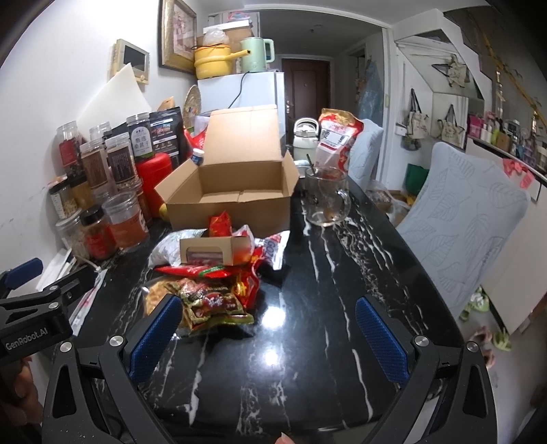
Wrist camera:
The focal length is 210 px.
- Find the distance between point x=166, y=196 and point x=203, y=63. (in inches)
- About 40.5 in
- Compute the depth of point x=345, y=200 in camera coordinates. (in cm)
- About 36.1 cm
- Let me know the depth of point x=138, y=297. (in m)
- About 0.283 m
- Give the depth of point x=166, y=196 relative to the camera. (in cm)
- About 37.1 cm
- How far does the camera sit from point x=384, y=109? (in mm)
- About 1567 mm
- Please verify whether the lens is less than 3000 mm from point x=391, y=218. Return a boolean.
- True
